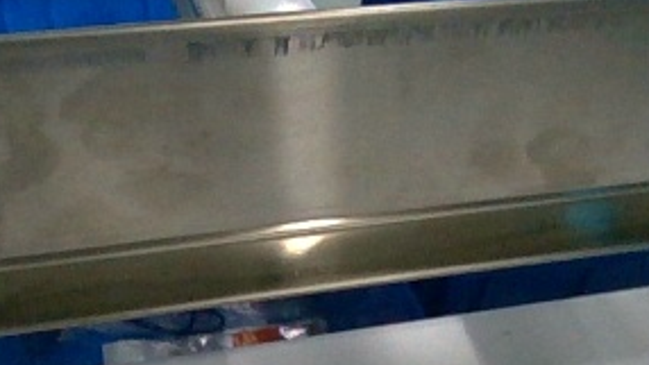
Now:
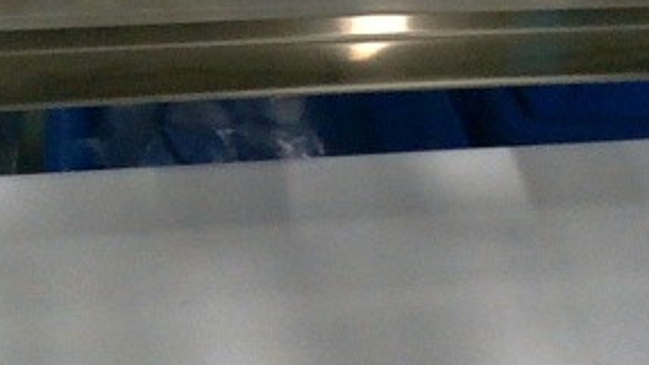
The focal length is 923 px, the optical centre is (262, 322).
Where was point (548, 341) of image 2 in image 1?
out of view
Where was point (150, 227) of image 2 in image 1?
out of view
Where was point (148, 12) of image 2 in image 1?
[69, 238]
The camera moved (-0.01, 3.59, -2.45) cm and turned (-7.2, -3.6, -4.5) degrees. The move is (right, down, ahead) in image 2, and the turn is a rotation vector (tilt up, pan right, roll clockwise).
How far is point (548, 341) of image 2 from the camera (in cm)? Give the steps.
In image 1: out of view, so can't triangulate
Depth by eye ≈ 37.5 cm
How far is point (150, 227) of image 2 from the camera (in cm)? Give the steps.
In image 1: out of view, so can't triangulate
Depth by eye ≈ 39.1 cm
